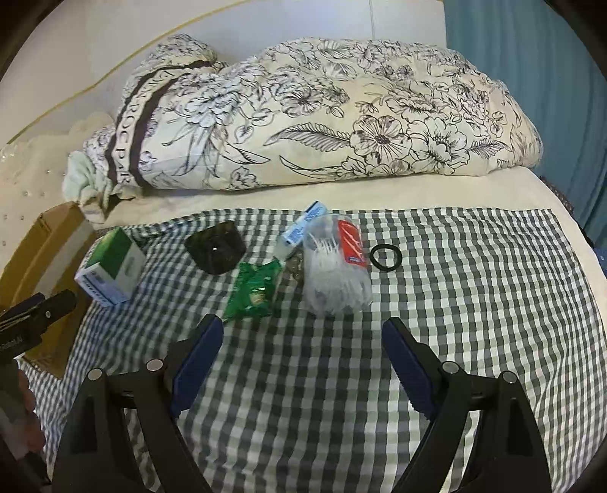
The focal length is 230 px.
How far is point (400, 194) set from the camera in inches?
13.76

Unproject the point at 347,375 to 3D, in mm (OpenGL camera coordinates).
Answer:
(38, -106, -184)

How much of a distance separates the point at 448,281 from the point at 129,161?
575 mm

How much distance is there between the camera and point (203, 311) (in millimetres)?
252

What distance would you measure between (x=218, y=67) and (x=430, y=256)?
882mm

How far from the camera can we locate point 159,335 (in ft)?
0.756

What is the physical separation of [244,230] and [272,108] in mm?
207

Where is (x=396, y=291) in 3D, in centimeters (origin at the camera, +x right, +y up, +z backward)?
(9.8, -3.9, -23.3)

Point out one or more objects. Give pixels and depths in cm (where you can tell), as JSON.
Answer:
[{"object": "small blue-and-white box", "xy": [304, 224], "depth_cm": 26.4}, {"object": "flowered duvet roll", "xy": [304, 114], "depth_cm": 32.6}, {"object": "green packet", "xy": [254, 290], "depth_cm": 23.3}, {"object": "green-and-white medicine box", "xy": [112, 271], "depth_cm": 24.6}, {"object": "black ring", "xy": [385, 258]}]

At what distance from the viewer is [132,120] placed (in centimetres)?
32.7

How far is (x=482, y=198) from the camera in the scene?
1.040 ft

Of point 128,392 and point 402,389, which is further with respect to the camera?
point 402,389

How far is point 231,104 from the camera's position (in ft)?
1.101

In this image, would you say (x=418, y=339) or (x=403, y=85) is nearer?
(x=418, y=339)

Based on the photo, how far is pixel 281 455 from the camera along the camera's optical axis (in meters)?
0.139

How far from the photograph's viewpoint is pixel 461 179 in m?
0.357

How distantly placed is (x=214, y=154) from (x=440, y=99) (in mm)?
436

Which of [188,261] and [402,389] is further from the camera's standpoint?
[188,261]
